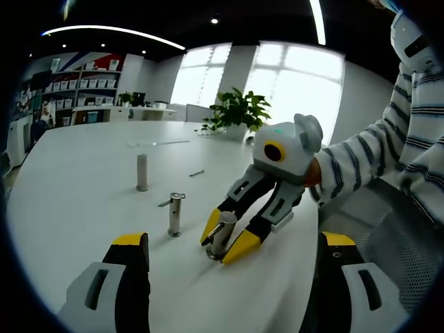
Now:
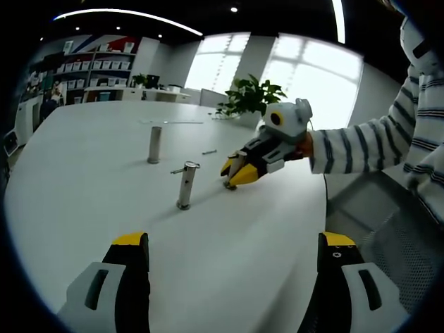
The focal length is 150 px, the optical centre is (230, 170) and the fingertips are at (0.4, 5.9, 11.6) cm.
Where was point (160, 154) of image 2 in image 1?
[148, 181]
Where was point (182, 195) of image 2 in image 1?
[172, 224]
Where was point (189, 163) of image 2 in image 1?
[174, 195]
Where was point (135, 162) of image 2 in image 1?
[125, 190]
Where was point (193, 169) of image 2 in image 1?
[179, 200]
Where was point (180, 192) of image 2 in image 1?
[170, 221]
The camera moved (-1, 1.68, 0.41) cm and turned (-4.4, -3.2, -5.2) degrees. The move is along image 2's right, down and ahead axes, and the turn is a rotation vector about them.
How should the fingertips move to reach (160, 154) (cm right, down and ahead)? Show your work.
In image 1: (148, 181)
Lens distortion: too large to triangulate
Depth by eye ≈ 28.3 cm
Right of the camera ≈ -14.5 cm
Down from the camera ≈ -3.3 cm
From the fingertips = (right, down, depth) − fingertips = (-14.5, -3.3, 28.3) − (0.4, 5.9, 11.6) = (-14.9, -9.2, 16.7) cm
Is that point where the fingertips would close? no
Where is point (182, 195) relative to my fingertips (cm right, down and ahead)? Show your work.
In image 1: (172, 224)
Lens distortion: too large to triangulate
Depth by eye ≈ 17.2 cm
Right of the camera ≈ -5.7 cm
Down from the camera ≈ 3.0 cm
From the fingertips = (right, down, depth) − fingertips = (-5.7, 3.0, 17.2) − (0.4, 5.9, 11.6) = (-6.1, -2.9, 5.6) cm
Is that point where the fingertips would close? no
